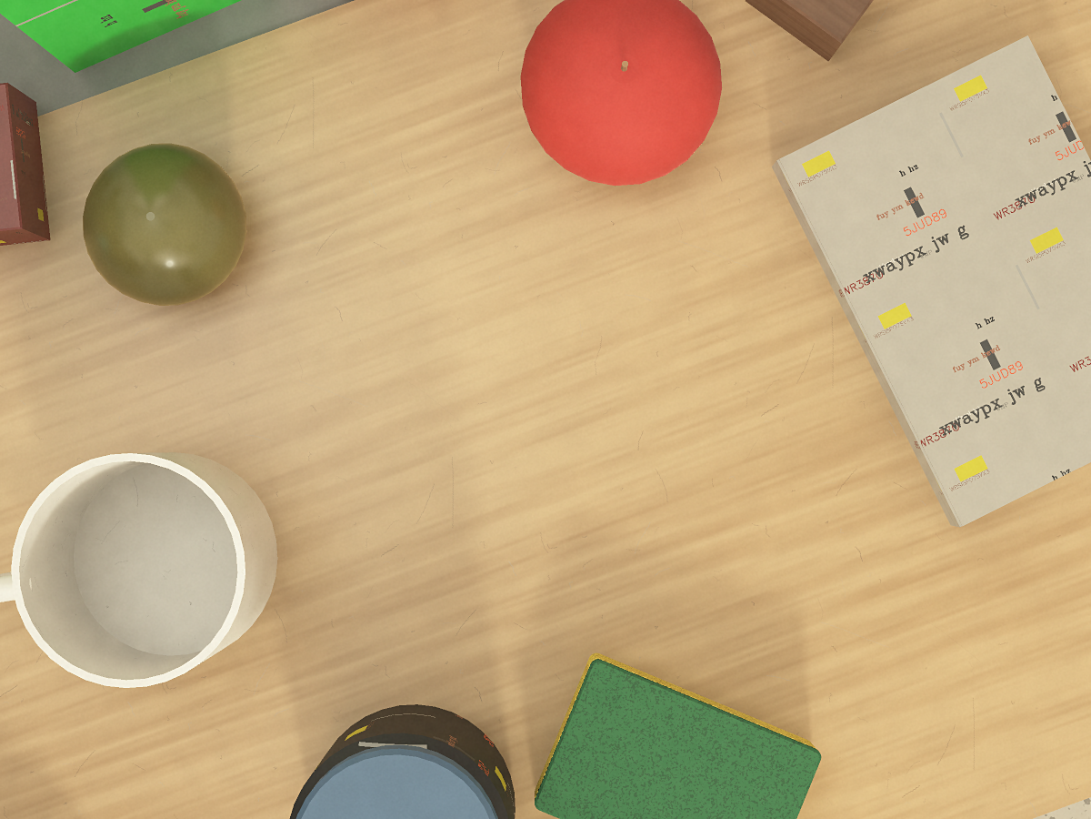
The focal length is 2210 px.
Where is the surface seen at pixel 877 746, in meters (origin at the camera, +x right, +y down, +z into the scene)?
(0.142, 0.143, 0.940)

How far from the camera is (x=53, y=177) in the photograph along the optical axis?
0.944 metres

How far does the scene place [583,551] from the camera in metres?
0.941

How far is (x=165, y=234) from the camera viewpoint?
0.878m

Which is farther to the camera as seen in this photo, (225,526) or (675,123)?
(225,526)

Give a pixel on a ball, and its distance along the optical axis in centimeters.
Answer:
[165, 224], 87.7 centimeters

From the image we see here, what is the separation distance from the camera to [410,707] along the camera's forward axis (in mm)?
924

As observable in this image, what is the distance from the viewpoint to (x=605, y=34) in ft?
2.856

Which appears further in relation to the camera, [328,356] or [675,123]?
[328,356]

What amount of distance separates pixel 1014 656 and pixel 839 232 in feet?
0.643

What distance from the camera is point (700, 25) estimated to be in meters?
0.891

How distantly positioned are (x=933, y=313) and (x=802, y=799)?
208mm

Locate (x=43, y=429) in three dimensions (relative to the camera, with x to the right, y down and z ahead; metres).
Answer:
(-0.214, 0.008, 0.942)

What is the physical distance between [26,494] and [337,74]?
22.3 cm

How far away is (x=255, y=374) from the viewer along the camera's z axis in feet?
3.092

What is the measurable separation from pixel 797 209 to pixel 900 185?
44 mm

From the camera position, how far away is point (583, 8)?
880 millimetres
